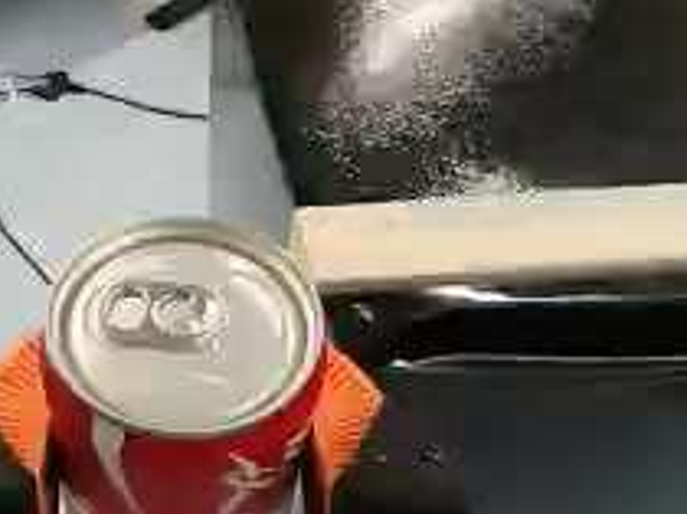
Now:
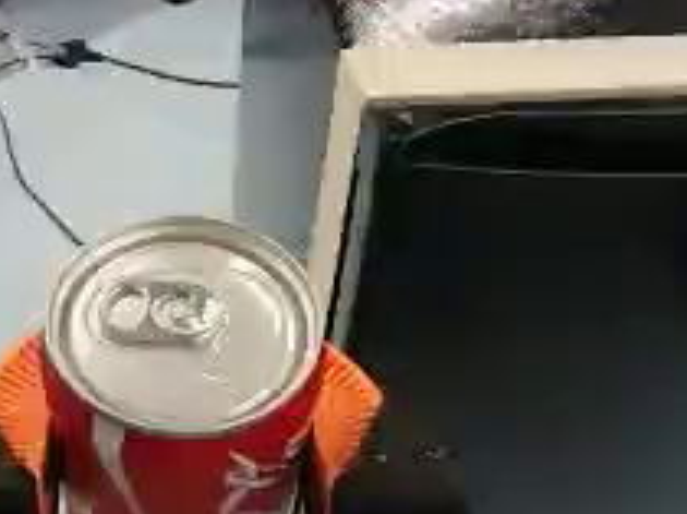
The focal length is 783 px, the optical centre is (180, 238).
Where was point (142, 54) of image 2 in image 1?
[124, 84]
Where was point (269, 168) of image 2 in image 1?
hidden
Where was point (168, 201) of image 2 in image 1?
hidden
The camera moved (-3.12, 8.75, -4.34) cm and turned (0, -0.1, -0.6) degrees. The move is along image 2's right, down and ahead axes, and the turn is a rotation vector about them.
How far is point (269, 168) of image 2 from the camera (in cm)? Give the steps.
Match in image 1: hidden, so can't triangulate
Depth ≈ 64.9 cm
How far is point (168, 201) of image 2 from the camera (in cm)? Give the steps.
Match in image 1: hidden, so can't triangulate
Depth ≈ 158.1 cm
